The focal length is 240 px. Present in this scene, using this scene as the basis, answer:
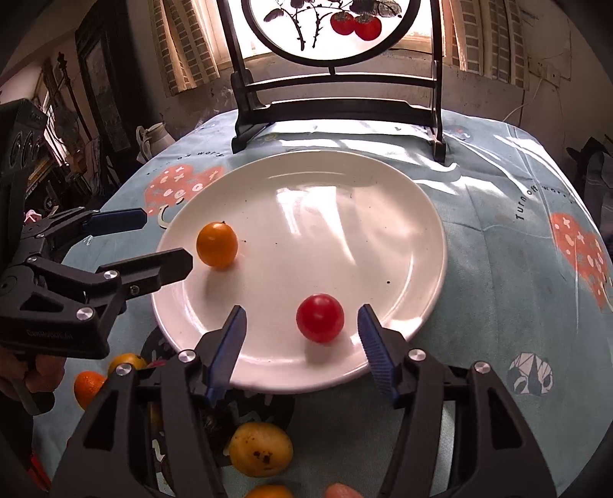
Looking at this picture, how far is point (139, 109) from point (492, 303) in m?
1.752

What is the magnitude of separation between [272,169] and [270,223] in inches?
3.20

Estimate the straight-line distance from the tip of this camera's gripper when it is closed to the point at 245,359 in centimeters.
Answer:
5.9

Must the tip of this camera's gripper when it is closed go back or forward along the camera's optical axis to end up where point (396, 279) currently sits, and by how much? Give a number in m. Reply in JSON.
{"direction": "forward", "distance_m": 0.040}

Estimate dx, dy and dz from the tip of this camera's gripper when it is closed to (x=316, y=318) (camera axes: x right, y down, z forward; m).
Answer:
(0.006, 0.004, 0.007)

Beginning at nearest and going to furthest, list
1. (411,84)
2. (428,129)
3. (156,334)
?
(156,334), (411,84), (428,129)

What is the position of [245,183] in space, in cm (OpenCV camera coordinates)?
(-7.0, -8.0, 27.1)

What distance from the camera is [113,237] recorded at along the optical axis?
278mm

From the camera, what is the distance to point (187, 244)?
0.724 feet

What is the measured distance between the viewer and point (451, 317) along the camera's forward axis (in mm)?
143

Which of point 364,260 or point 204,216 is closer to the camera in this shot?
point 364,260

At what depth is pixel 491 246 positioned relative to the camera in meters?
0.169

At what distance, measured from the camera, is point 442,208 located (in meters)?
0.220

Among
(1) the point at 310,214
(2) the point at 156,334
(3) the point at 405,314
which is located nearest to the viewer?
(3) the point at 405,314

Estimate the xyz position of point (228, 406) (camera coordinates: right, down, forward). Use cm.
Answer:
(-5.3, 11.0, 13.3)

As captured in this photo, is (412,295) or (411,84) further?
(411,84)

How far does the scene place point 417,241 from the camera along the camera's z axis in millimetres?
181

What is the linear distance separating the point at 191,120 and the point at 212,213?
127.4 centimetres

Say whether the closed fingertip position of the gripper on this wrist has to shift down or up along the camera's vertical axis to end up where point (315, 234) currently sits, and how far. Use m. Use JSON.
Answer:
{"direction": "up", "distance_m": 0.051}

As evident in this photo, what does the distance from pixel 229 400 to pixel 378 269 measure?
15.0 centimetres

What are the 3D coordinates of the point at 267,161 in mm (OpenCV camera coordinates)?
(-44, -108, 273)

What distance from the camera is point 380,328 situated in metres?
0.093

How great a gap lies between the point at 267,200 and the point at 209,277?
0.363 feet

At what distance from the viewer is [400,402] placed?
60 millimetres

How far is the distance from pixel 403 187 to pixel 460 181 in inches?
4.23

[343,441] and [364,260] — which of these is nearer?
[343,441]

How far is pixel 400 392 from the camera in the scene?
2.38 inches
